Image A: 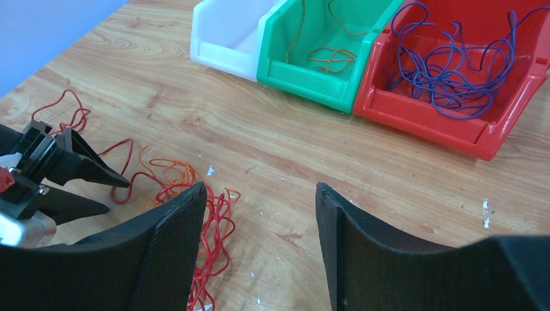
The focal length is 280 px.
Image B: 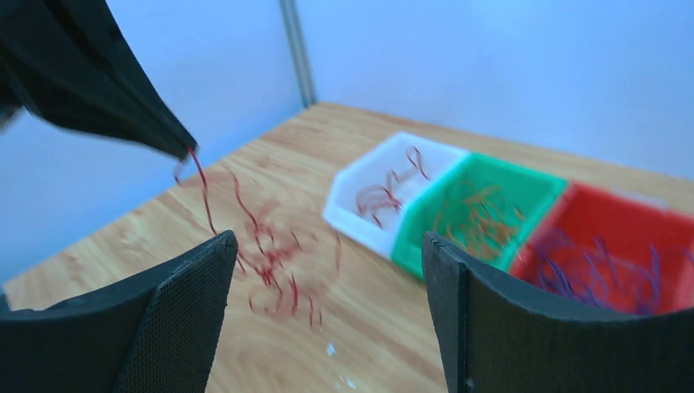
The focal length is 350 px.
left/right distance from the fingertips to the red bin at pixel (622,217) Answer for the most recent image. 295 millimetres right, approximately.
